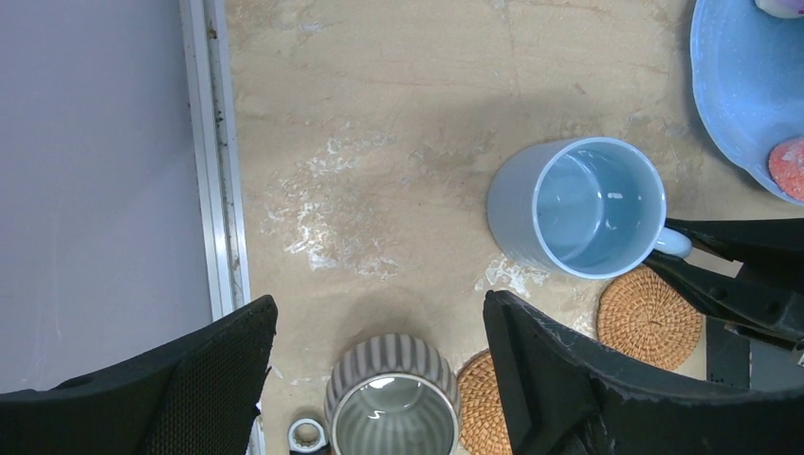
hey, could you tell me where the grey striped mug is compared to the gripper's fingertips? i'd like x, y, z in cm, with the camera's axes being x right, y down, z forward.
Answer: (-0.6, 12.4, 19.6)
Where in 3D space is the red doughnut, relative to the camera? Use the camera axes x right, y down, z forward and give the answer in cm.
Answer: (31.0, -5.6, 33.1)
